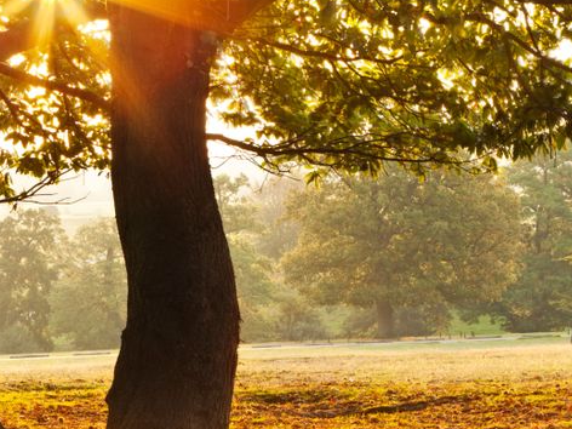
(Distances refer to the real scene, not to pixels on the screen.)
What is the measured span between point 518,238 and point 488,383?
43.4 m

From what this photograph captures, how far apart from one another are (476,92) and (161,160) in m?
7.49

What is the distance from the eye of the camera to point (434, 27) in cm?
1306

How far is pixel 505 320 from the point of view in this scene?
243 feet

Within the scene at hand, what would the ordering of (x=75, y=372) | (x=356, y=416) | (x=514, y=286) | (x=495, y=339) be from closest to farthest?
(x=356, y=416), (x=75, y=372), (x=495, y=339), (x=514, y=286)

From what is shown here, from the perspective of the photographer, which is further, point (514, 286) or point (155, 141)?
point (514, 286)

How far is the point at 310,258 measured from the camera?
2715 inches

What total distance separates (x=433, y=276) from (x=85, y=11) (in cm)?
5507

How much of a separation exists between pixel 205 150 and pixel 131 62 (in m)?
0.88

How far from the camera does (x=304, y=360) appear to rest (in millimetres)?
42339

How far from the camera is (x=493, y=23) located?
484 inches

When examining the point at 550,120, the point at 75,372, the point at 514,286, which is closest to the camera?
the point at 550,120

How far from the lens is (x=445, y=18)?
10766 millimetres

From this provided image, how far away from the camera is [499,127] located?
15.9 m

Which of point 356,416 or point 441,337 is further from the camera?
point 441,337

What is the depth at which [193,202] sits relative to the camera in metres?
9.32

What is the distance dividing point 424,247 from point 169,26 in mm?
58296

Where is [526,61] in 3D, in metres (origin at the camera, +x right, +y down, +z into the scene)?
(2.67, -1.69, 14.17)

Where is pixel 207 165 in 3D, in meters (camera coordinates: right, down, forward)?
(-0.61, -0.38, 9.63)

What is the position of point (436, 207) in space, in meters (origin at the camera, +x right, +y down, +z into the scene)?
(8.04, -0.31, 67.18)

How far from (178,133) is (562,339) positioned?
180ft

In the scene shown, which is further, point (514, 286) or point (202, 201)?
point (514, 286)

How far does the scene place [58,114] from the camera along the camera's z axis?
63.5ft
